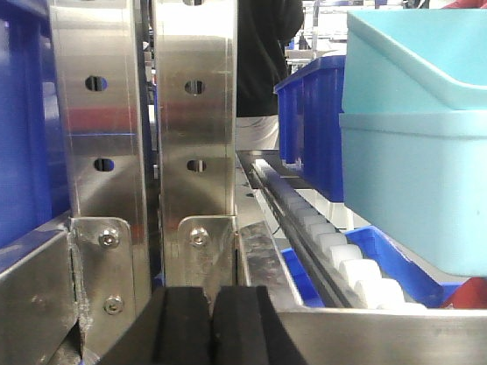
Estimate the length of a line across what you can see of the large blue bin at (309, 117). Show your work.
Actual size: about 16.3 cm
Edge pixels: (308, 181), (310, 63)
Size in pixels = sqrt((310 - 308)^2 + (181 - 63)^2) = 118 px
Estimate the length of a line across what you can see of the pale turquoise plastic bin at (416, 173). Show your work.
Actual size: about 9.8 cm
Edge pixels: (416, 114), (416, 253)
Size in pixels = 253 - 114 = 139 px
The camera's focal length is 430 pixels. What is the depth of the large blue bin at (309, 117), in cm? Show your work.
Depth = focal length * actual size / size in pixels = 430 * 16.3 / 118 = 59.4 cm
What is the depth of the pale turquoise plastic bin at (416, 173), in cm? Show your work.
Depth = focal length * actual size / size in pixels = 430 * 9.8 / 139 = 30.3 cm
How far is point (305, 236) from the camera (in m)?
0.44
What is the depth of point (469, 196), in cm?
25.5
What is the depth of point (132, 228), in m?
0.28
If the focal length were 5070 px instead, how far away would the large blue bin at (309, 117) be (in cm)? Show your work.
Depth = focal length * actual size / size in pixels = 5070 * 16.3 / 118 = 700.3 cm
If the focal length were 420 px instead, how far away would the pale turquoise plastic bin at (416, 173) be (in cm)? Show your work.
Depth = focal length * actual size / size in pixels = 420 * 9.8 / 139 = 29.6 cm
